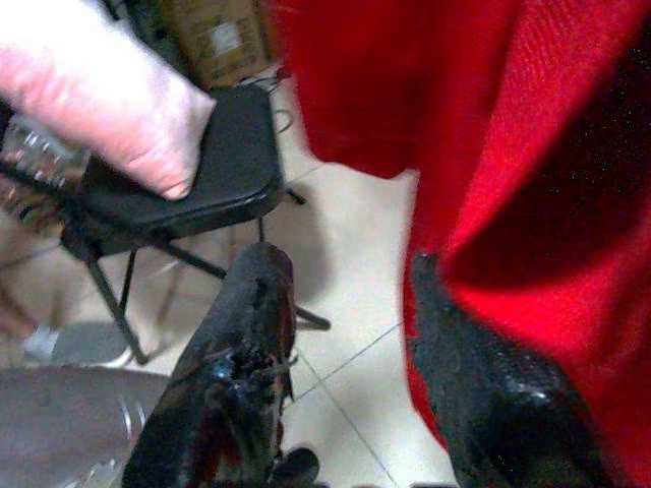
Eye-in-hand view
From where the picture was taken, the point at 61,34 is about 54.7 centimetres away.
Between the point at 335,414 and the point at 204,195, the one closer to the camera is the point at 204,195.
The point at 114,97 lies at a distance from the point at 23,96 of about 11.0 centimetres.
Taking depth into account, the point at 204,195 and the point at 360,336 are 45.5 centimetres apart.
In camera coordinates, the point at 23,96 has a depth of 55.5 centimetres.
From the lens, the point at 185,99 is about 71.6 centimetres away.
Depth-wise, of the point at 114,97 and the point at 360,336, the nearer is the point at 114,97.
